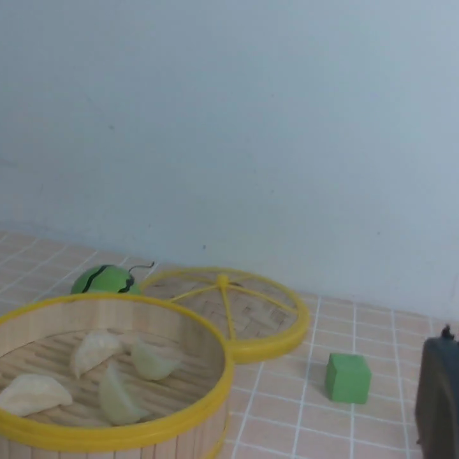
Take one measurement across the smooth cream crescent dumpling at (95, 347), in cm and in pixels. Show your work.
Real size ~ 5.1 cm
Endpoints: (70, 363), (114, 336)
Size in the image = sqrt((114 - 70)**2 + (363 - 336)**2) = 52 px
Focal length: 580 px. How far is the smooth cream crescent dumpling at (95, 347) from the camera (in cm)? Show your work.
Distance from the camera = focal length * real size / size in the image = 580 * 5.1 / 52 = 56.9 cm
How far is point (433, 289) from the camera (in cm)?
76.1
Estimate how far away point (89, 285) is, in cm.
63.7
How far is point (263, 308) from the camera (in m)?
0.707
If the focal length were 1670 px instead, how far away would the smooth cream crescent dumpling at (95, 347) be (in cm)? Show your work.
Distance from the camera = focal length * real size / size in the image = 1670 * 5.1 / 52 = 163.8 cm
